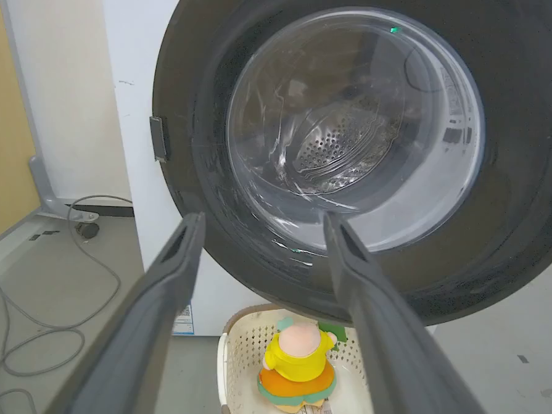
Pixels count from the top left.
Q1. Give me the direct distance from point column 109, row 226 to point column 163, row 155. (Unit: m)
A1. Best guess: 0.810 metres.

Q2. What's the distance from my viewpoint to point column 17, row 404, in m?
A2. Roughly 0.537 metres.

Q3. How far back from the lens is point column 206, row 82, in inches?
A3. Maybe 15.7 inches.

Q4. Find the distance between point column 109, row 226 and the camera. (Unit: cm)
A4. Depth: 107.6 centimetres.

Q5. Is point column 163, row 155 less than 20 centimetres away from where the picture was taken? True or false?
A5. false

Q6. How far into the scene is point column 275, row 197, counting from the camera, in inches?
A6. It's roughly 21.0 inches from the lens.

